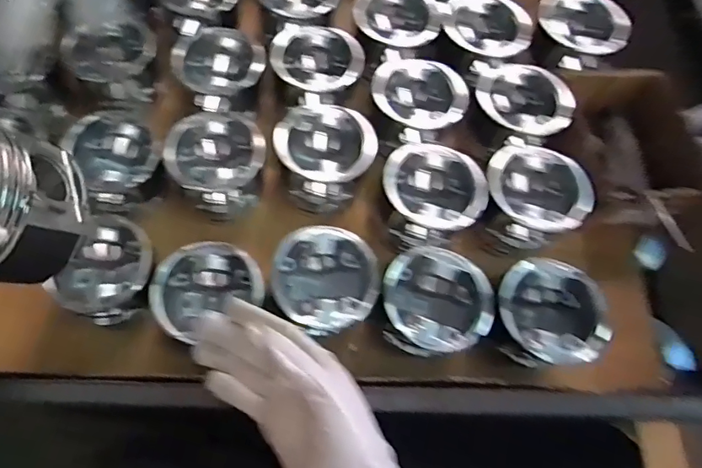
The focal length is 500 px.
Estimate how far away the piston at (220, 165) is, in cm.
62.5
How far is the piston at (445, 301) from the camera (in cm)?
56.0
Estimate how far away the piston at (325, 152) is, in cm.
64.1
